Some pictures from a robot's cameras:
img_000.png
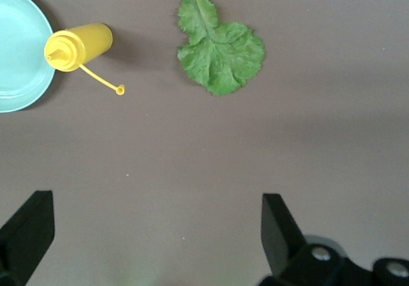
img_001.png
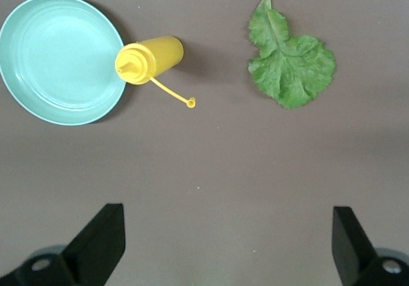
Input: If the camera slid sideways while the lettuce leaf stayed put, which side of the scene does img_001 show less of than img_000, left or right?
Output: Right
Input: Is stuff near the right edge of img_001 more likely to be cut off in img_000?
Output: No
